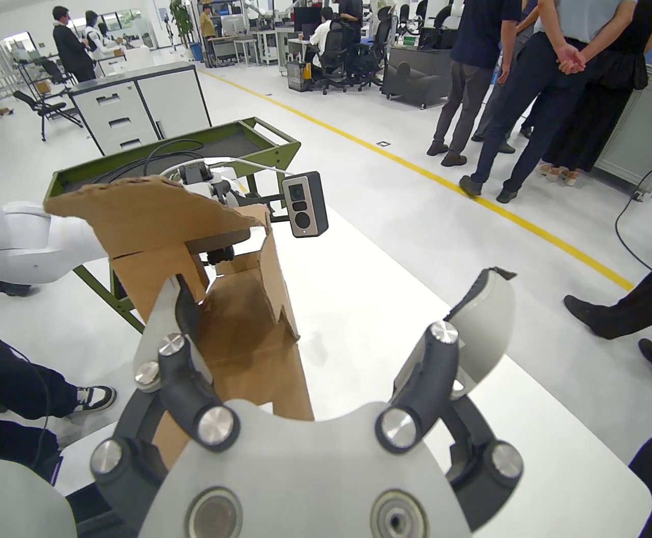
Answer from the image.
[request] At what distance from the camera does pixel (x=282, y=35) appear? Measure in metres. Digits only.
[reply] 3.986
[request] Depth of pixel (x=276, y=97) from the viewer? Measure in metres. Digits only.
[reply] 3.784
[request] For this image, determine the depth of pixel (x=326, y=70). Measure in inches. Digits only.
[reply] 141.7
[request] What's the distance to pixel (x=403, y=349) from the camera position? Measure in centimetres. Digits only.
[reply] 48.2
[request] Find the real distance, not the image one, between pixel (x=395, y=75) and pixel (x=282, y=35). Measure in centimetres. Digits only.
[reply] 228.1
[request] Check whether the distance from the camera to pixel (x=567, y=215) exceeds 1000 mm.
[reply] yes
